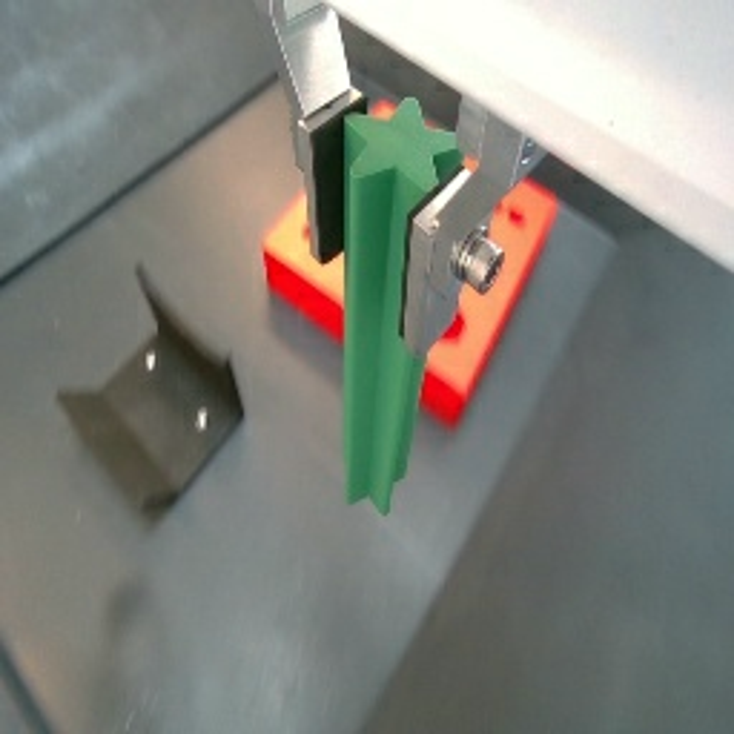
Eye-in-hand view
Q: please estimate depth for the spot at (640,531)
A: Maybe 36.0 centimetres.
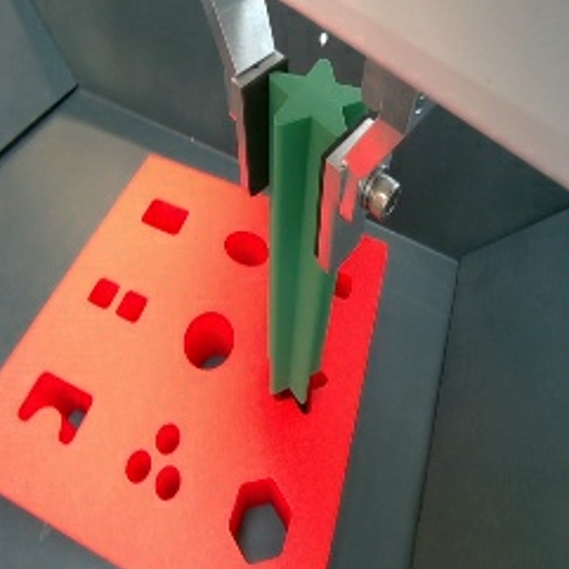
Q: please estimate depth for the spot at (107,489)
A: Maybe 21.3 centimetres.
